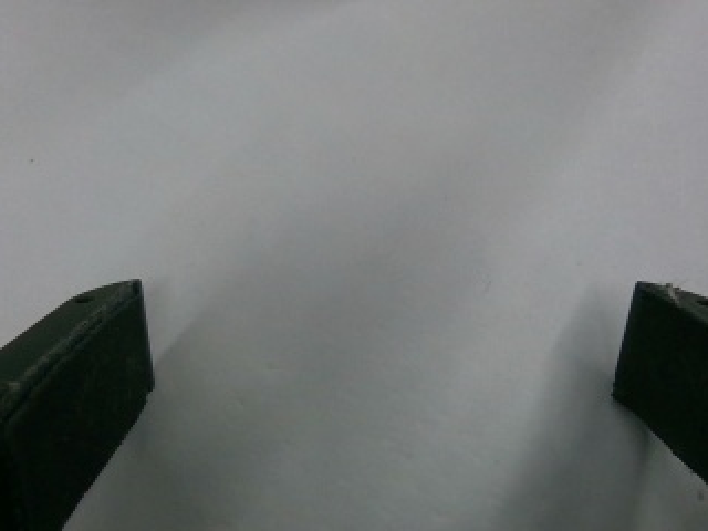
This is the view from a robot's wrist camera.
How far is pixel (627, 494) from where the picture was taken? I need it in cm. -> 9 cm
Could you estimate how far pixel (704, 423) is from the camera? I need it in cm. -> 7 cm
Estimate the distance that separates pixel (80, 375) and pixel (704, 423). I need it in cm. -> 9 cm
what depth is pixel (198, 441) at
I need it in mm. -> 92 mm
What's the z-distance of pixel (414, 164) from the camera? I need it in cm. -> 12 cm
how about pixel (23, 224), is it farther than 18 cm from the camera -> no
